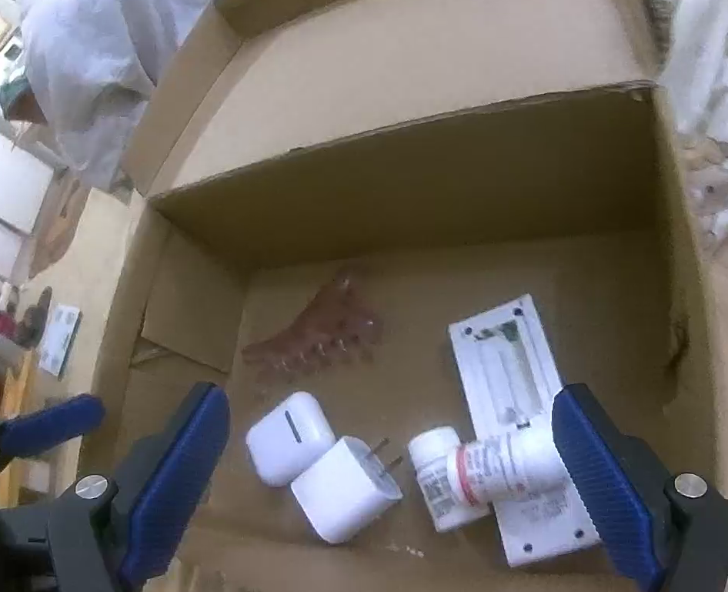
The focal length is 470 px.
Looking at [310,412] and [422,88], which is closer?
[422,88]

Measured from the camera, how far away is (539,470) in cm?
16.4

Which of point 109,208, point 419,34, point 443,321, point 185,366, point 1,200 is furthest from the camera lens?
point 1,200

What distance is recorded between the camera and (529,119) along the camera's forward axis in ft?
0.534

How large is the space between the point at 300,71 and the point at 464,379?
0.194 metres

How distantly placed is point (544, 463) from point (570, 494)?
0.029m

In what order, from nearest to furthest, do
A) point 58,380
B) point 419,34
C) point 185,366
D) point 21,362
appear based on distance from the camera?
point 419,34, point 185,366, point 21,362, point 58,380

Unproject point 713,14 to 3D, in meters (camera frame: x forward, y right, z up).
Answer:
(0.185, 0.206, 0.165)

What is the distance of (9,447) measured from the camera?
0.535ft

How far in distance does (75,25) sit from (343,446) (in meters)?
0.507

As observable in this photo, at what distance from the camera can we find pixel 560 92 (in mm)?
150

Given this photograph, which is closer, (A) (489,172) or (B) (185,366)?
(A) (489,172)

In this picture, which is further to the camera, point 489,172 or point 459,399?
point 459,399

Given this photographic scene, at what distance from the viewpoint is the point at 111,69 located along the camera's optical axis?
0.433m

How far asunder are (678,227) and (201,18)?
353mm

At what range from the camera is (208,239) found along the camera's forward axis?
300mm

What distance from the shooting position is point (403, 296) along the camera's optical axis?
0.903 ft

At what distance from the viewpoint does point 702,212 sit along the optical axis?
0.646ft

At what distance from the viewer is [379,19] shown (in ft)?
0.806

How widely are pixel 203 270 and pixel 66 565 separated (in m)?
0.269

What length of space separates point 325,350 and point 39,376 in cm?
174.9

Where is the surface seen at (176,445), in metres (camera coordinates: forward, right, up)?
(0.088, -0.038, -0.031)

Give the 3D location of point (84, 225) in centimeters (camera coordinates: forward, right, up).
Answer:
(180.4, -123.4, 28.8)
